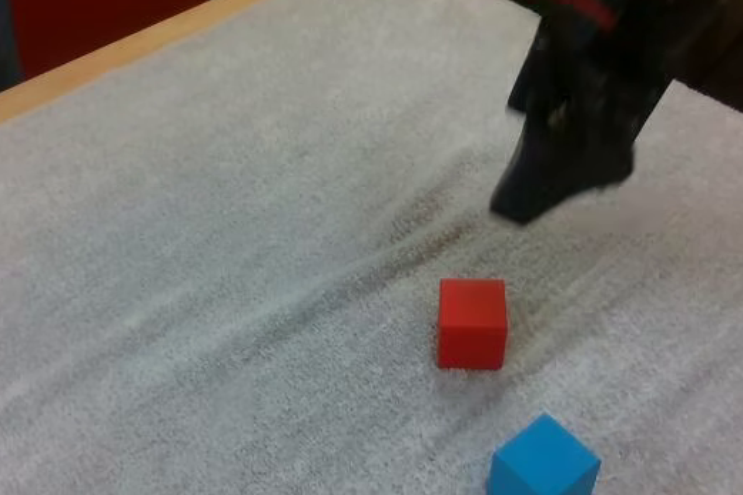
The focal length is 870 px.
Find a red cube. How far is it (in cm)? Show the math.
Location: (472, 323)
Edge pixels: (472, 278), (472, 370)
Size in the image = 370 - 278 = 92 px
Actual size ≈ 5.8 cm
Distance from the camera = focal length * actual size / size in the image = 870 * 5.8 / 92 = 54.8 cm
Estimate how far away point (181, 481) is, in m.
0.495
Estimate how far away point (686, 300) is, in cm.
60.7
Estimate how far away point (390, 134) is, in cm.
74.6
